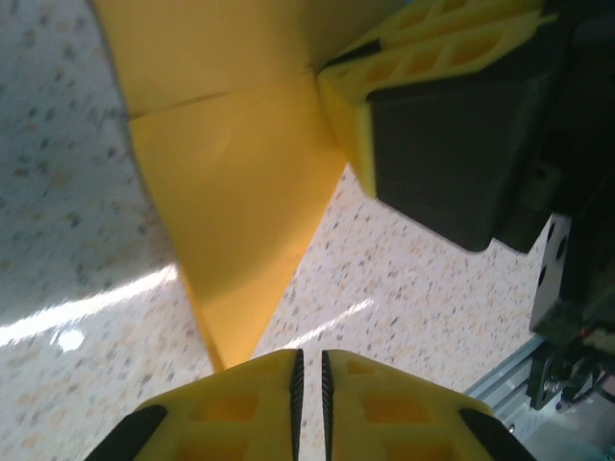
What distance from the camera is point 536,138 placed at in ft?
0.26

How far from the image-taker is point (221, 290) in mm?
128

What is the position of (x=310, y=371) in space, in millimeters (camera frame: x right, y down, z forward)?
(2, 63, 166)

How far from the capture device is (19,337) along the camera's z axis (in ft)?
0.33

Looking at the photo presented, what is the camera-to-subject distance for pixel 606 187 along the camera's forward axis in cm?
8.0

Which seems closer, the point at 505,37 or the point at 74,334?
the point at 505,37

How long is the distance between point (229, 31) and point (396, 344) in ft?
0.53

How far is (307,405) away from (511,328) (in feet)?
0.56

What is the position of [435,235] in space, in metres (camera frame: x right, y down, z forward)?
(0.063, 0.003, 0.182)

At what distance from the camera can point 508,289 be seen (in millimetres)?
242

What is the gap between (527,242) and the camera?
0.334ft

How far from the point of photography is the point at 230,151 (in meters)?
0.11

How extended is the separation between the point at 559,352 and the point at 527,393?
1.81 inches

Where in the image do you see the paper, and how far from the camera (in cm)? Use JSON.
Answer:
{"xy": [240, 192], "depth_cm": 12.0}

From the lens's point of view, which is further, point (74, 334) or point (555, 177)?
point (74, 334)

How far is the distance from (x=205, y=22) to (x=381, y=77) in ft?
0.16

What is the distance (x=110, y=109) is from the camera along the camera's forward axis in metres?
0.09

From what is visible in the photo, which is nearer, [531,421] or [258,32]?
[258,32]
